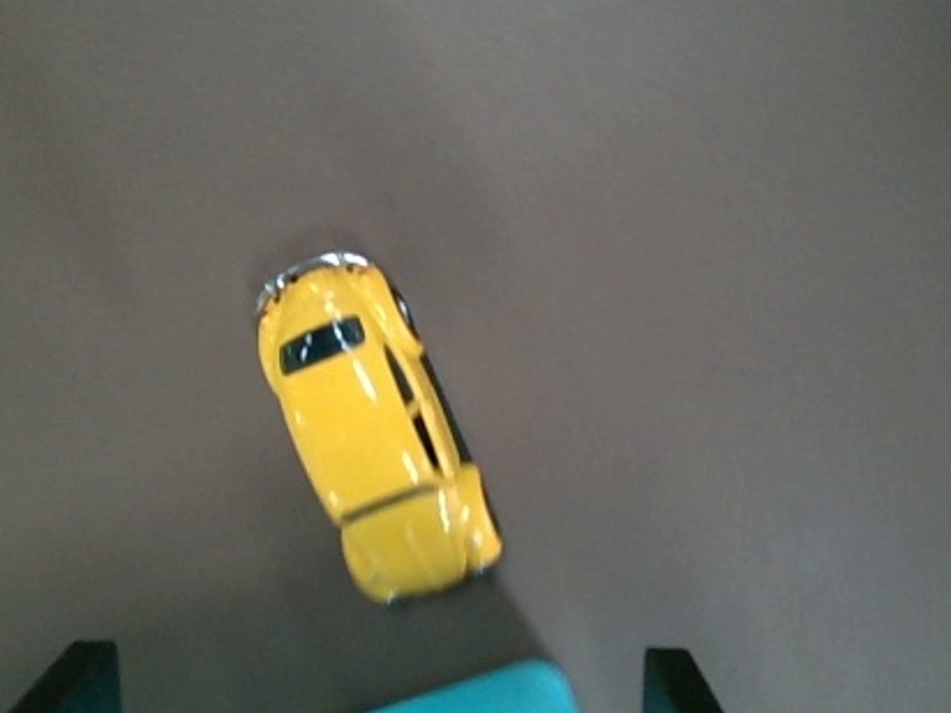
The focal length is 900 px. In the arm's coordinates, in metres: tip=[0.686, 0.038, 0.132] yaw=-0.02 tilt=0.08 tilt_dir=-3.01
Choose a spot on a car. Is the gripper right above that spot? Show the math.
Car: pixel (377, 458)
Where the gripper would land: (434, 508)
Offset right in the picture ≈ -0.016 m
Offset up in the picture ≈ 0.016 m
Picture right, in the arm's axes = (cos(yaw), sin(yaw)) = (cos(-0.02), sin(-0.02)) = (1.000, -0.020)
Picture up, in the arm's axes = (-sin(yaw), cos(yaw)) = (0.020, 1.000)
Move = offset right * picture right + offset up * picture up = -0.016 * (1.000, -0.020) + 0.016 * (0.020, 1.000) = (-0.016, 0.016) m
Target = tip + move = (0.686, 0.038) + (-0.016, 0.016) = (0.670, 0.054) m
Distance to move = sqrt((-0.016)^2 + 0.016^2) = 0.023 m
Lined up (within 0.02 m)? 0.023 >= 0.02, so no
